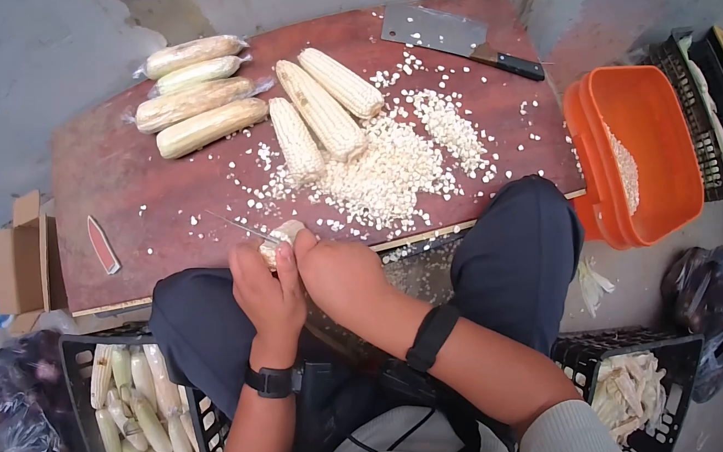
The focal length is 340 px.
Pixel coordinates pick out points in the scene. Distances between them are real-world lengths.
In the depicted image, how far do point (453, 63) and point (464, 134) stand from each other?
12.8 cm

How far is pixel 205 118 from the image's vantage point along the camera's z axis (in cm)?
43.5

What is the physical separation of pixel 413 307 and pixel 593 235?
456 millimetres

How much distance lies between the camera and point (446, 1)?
1.676 ft

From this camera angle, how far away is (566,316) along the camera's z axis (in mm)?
762

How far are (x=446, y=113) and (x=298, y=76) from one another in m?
0.228

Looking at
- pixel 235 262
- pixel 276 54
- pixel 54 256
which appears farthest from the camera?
pixel 54 256

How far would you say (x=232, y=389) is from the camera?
14.10 inches

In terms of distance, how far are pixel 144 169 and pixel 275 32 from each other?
0.327 m

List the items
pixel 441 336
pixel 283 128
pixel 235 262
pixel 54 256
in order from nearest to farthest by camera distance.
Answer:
pixel 441 336 < pixel 235 262 < pixel 283 128 < pixel 54 256

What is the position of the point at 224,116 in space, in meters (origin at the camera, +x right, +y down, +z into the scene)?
(-0.192, -0.161, 0.439)

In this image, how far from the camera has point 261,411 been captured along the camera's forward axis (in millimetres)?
334

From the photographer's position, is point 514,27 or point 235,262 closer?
point 235,262

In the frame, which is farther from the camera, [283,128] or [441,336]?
[283,128]

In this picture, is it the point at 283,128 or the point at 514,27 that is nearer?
the point at 283,128

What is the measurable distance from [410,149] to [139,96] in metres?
0.489

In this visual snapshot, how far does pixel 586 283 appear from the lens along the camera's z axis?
744 millimetres

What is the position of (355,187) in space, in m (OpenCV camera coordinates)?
(-0.008, -0.054, 0.467)

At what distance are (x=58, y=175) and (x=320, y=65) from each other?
556 millimetres

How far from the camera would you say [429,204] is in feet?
1.589

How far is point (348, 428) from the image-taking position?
40.5cm

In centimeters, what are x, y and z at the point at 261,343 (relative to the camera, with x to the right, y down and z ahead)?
(-11.1, 13.4, 35.4)

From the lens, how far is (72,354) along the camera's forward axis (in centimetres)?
51.5
